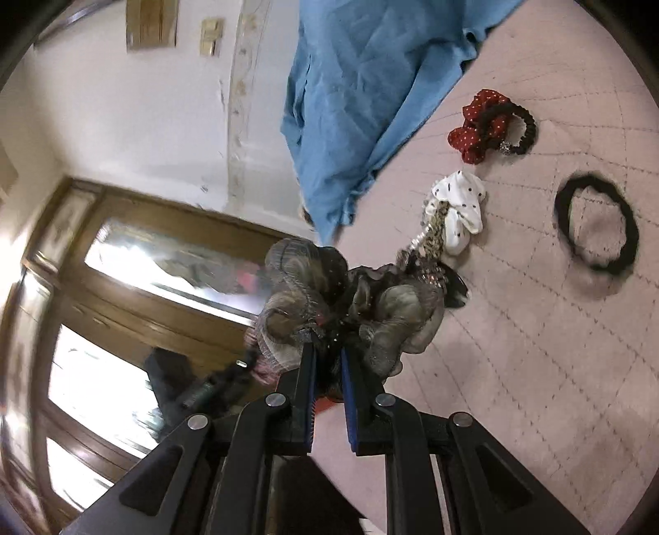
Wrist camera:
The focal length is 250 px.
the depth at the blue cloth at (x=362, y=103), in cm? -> about 43.3 centimetres
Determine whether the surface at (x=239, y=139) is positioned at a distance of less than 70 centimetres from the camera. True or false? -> false
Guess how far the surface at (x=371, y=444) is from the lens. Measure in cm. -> about 6.3 centimetres
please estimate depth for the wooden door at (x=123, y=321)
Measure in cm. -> about 103.8 centimetres
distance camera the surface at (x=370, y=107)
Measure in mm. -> about 435 millimetres
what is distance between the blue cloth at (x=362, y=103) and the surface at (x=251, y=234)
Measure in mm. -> about 1140 millimetres
